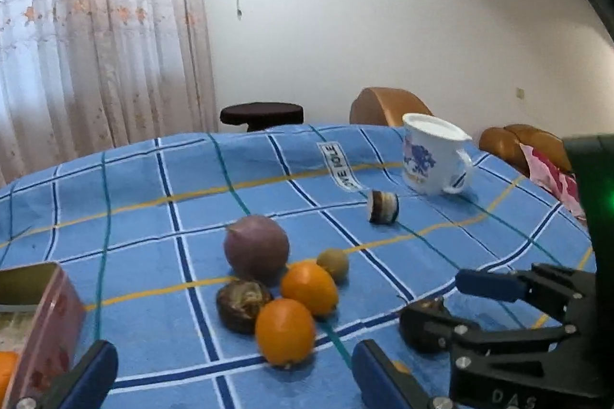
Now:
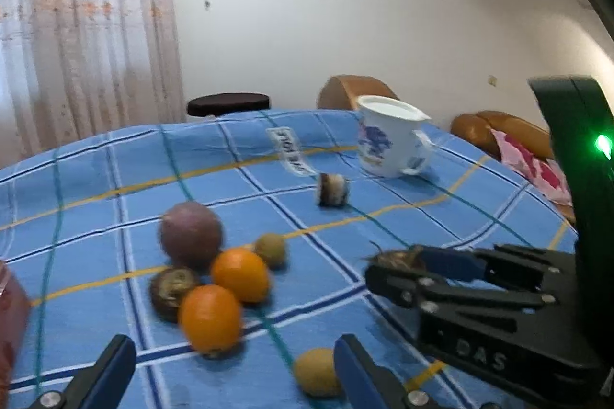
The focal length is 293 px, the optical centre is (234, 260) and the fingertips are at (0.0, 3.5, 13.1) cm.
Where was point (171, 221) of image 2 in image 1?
[241, 234]
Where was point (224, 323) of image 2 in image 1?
[300, 336]
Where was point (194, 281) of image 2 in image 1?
[263, 293]
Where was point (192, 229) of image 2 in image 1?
[263, 242]
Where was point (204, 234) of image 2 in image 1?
[275, 248]
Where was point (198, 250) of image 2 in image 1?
[269, 263]
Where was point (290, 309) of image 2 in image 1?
[354, 323]
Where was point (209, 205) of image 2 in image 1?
[269, 217]
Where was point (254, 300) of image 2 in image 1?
[322, 313]
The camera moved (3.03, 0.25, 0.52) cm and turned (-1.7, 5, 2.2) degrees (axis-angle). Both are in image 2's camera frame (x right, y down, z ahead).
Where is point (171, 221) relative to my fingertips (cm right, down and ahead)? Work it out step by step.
Match in image 1: (241, 234)
Lens distortion: small
With the camera's turn undone = (241, 234) rotated by (1.7, -5, -2.2) degrees = (214, 225)
Shift in x = 214 - 171 = 43 px
Pixels from centre = 214 - 234 = -20 px
Depth = (focal length × move right - pixels from centre × move ahead) / shift = (293 × 3.03 - (-20) × 0.52) / 43 = (887.79 - (-10.4)) / 43 = 898.19 / 43 = 20.9 cm
Right of the camera = (x - centre x) × depth / focal length = (171 - 234) × 20.9 / 293 = -4.5 cm
Down from the camera = (y - centre y) × depth / focal length = (221 - 260) × 20.9 / 293 = -2.8 cm
From the fingertips = (right, down, depth) - fingertips = (-4.5, -2.8, 20.9) - (0.0, 3.5, 13.1) = (-4.5, -6.3, 7.8) cm
If I closed now, would that point be between the fingertips? no
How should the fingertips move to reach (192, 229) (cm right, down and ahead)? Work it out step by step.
Match in image 1: (263, 242)
Lens distortion: small
With the camera's turn undone = (263, 242) rotated by (1.7, -5, -2.2) degrees = (237, 233)
Shift in x = 237 - 192 = 45 px
Pixels from centre = 237 - 234 = 3 px
Depth = (focal length × move right - pixels from centre × move ahead) / shift = (293 × 3.03 - 3 × 0.52) / 45 = (887.79 - 1.56) / 45 = 886.23 / 45 = 19.7 cm
Right of the camera = (x - centre x) × depth / focal length = (192 - 234) × 19.7 / 293 = -2.8 cm
Down from the camera = (y - centre y) × depth / focal length = (229 - 260) × 19.7 / 293 = -2.1 cm
From the fingertips = (right, down, depth) - fingertips = (-2.8, -2.1, 19.7) - (0.0, 3.5, 13.1) = (-2.8, -5.6, 6.6) cm
If I closed now, would that point be between the fingertips? no
